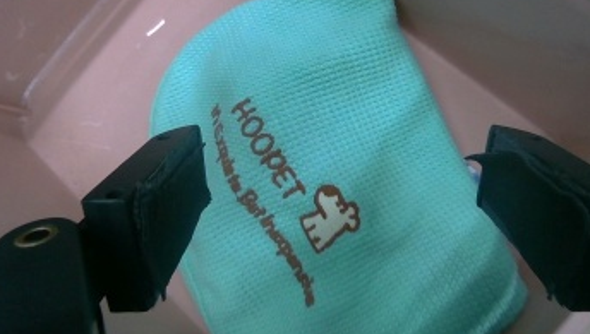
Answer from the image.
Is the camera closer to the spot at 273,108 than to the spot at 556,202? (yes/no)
no

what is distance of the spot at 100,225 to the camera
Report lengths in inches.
2.9 inches

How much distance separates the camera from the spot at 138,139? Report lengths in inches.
7.9 inches

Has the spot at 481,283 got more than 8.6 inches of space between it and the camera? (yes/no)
no

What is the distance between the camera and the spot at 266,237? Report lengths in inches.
5.9 inches

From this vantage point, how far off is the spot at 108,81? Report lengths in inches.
8.1 inches

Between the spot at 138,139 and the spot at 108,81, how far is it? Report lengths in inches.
1.5 inches

